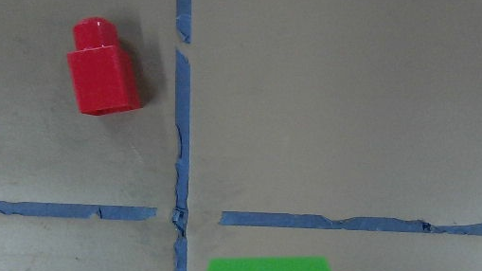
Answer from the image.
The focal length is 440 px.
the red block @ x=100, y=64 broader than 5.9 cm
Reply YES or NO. NO
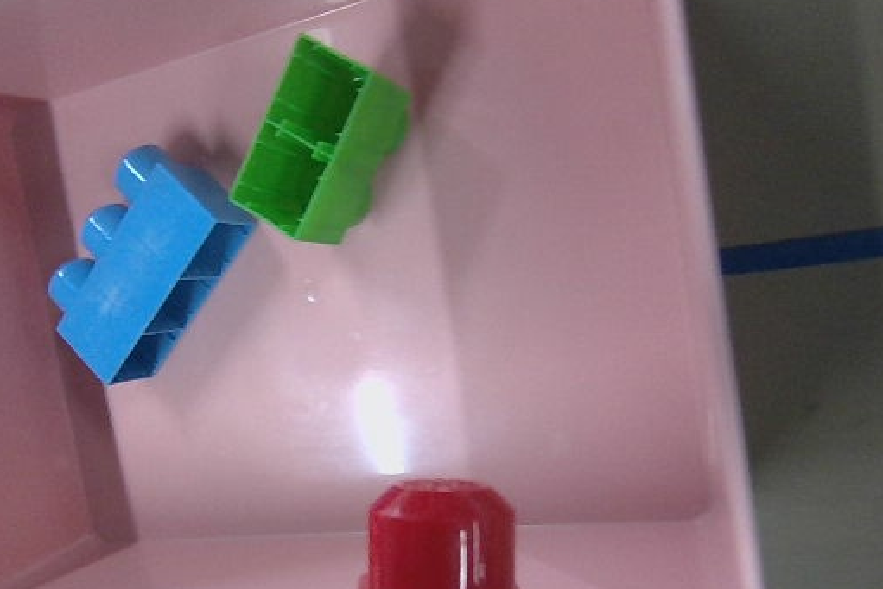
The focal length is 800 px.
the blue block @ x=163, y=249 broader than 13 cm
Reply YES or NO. NO
